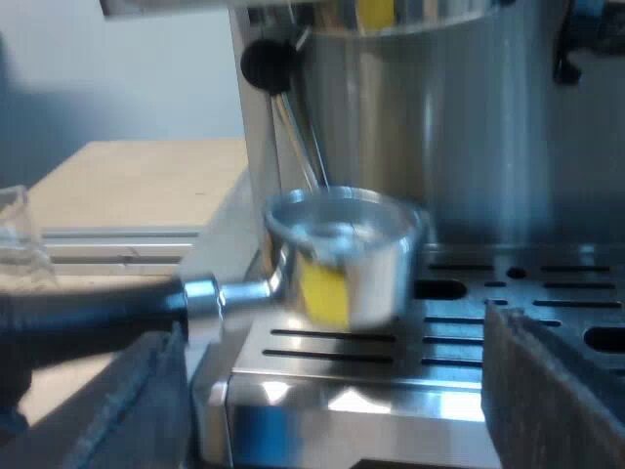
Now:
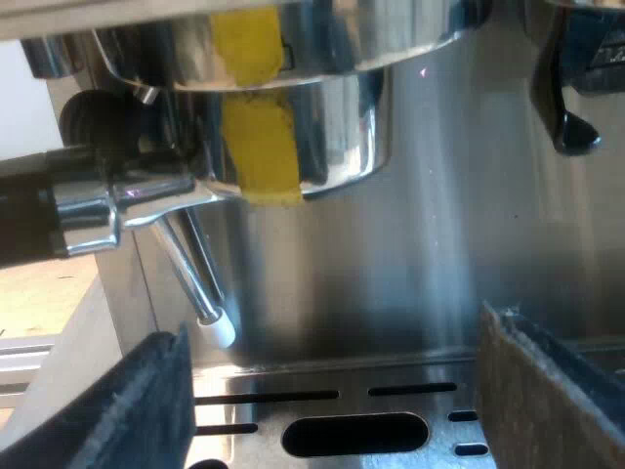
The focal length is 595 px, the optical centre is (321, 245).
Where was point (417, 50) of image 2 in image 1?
[469, 14]
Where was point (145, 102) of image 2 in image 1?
[297, 49]
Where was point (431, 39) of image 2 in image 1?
[478, 8]
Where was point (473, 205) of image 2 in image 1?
[519, 134]
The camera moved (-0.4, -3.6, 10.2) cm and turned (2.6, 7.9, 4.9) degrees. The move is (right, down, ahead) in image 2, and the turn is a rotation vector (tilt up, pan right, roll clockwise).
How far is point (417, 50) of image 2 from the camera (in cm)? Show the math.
Same point in image 1: (469, 14)
Lens distortion: small
With the camera's turn undone = (469, 14) rotated by (-2.6, -7.9, -4.9) degrees = (364, 41)
Disparity in x = 364 − 417 = -53 px
Pixels from centre = 364 − 321 = 43 px
Depth = (focal length × move right − pixels from centre × move ahead) / disparity = (595 × (-0.4) − 43 × 10.2) / (-53) = (-238 − 438.6) / (-53) = -676.6 / (-53) = 12.8 cm
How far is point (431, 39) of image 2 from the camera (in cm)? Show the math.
Same point in image 1: (478, 8)
Lens distortion: small
With the camera's turn undone = (478, 8) rotated by (-2.6, -7.9, -4.9) degrees = (372, 35)
Disparity in x = 372 − 431 = -59 px
Pixels from centre = 372 − 321 = 51 px
Depth = (focal length × move right − pixels from centre × move ahead) / disparity = (595 × (-0.4) − 51 × 10.2) / (-59) = (-238 − 520.2) / (-59) = -758.2 / (-59) = 12.9 cm
